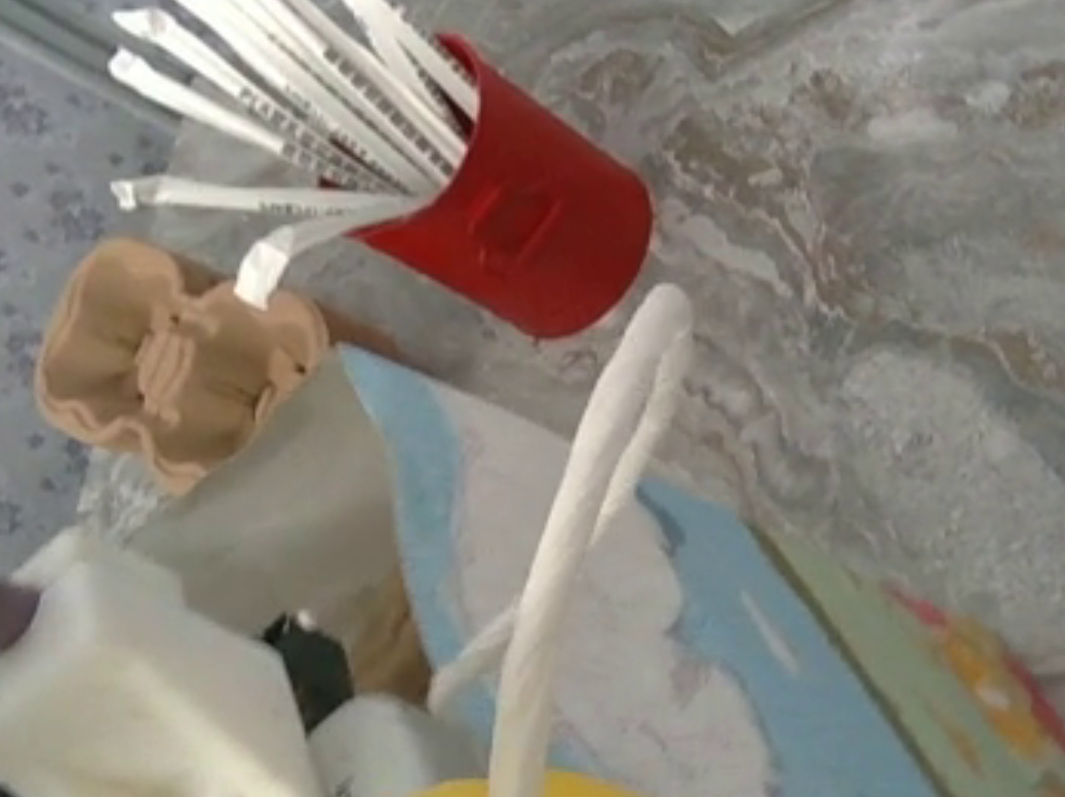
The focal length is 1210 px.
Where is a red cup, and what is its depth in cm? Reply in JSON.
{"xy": [540, 226], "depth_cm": 49.3}
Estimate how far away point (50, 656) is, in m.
0.11
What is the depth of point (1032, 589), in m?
0.38
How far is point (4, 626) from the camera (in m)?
0.11
